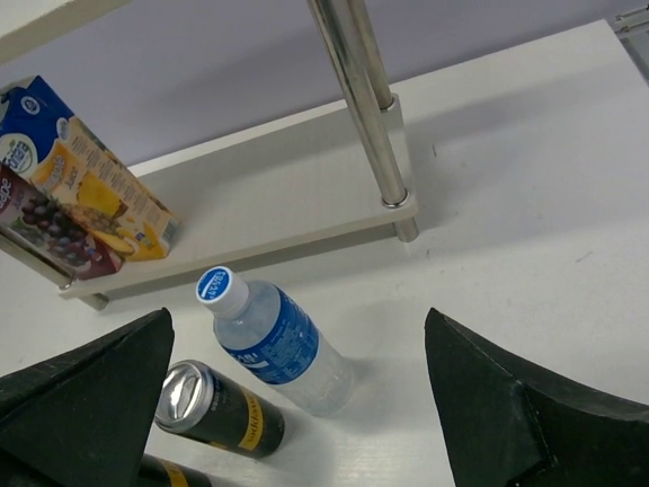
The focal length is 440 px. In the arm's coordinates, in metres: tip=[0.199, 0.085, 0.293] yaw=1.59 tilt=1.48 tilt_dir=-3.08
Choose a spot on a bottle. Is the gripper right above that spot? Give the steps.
Bottle: at (276, 344)
Where the gripper would land: (440, 469)
Offset right in the image ≈ -0.085 m
Offset up in the image ≈ 0.068 m
Image right, in the arm's axes = (cos(yaw), sin(yaw)) = (cos(1.59), sin(1.59)) = (-0.019, 1.000)
Image up, in the arm's axes = (-sin(yaw), cos(yaw)) = (-1.000, -0.019)
Move = offset right * image right + offset up * image up = -0.085 * (-0.019, 1.000) + 0.068 * (-1.000, -0.019) = (-0.066, -0.086) m
Target = tip + move = (0.199, 0.085) + (-0.066, -0.086) = (0.133, -0.001) m
Distance to move = sqrt((-0.066)^2 + (-0.086)^2) = 0.108 m
Lined up (within 0.02 m)? 0.108 >= 0.02, so no
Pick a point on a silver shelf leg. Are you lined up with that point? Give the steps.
Silver shelf leg: at (361, 103)
Where the gripper would land: (440, 469)
Offset right in the image ≈ 0.005 m (measured parallel to the ground, though from here the point appears left of the landing spot)
Offset up in the image ≈ 0.247 m
Image right, in the arm's axes = (cos(yaw), sin(yaw)) = (cos(1.59), sin(1.59)) = (-0.019, 1.000)
Image up, in the arm's axes = (-sin(yaw), cos(yaw)) = (-1.000, -0.019)
Move = offset right * image right + offset up * image up = 0.005 * (-0.019, 1.000) + 0.247 * (-1.000, -0.019) = (-0.247, 0.000) m
Target = tip + move = (0.199, 0.085) + (-0.247, 0.000) = (-0.048, 0.085) m
Distance to move = sqrt((-0.247)^2 + 0.000^2) = 0.247 m
Lined up (within 0.02 m)? 0.247 >= 0.02, so no
